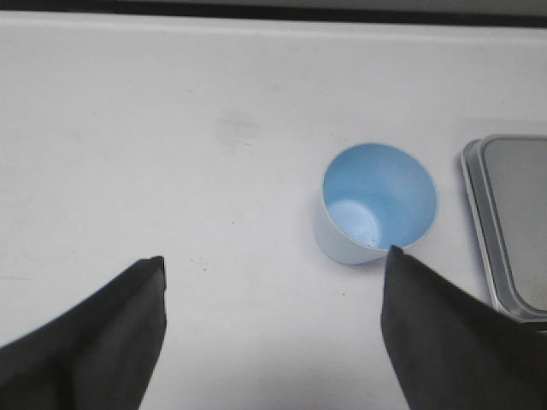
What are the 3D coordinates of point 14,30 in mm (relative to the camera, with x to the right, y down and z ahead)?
(-244, -146, 396)

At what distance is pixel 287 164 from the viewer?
1.193ft

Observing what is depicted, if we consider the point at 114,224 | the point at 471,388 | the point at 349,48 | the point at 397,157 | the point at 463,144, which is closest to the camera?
the point at 471,388

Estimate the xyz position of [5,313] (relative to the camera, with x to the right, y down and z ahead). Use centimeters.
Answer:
(-18.7, 8.8, 29.4)

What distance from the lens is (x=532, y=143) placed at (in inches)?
13.75

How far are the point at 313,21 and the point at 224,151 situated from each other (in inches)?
7.25

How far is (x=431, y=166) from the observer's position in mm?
375

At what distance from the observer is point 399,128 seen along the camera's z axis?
0.39 m

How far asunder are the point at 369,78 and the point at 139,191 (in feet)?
0.79

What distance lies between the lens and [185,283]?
1.031ft

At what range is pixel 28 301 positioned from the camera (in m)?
0.30

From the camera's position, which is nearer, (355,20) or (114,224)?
(114,224)

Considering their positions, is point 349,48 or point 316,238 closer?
point 316,238

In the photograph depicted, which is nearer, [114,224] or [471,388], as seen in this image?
[471,388]

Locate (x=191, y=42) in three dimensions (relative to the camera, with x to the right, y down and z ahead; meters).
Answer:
(-0.080, -0.140, 0.410)

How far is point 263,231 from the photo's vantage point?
0.34 m

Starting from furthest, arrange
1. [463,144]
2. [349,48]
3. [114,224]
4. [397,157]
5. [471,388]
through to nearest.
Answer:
[349,48], [463,144], [114,224], [397,157], [471,388]

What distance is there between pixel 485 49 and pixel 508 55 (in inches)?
0.95

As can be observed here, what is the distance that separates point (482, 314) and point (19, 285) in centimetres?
31.7

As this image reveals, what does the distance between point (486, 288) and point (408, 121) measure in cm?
15.8

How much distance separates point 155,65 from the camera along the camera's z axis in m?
0.39

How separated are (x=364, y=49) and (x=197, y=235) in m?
0.25

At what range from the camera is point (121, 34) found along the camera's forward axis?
0.41m
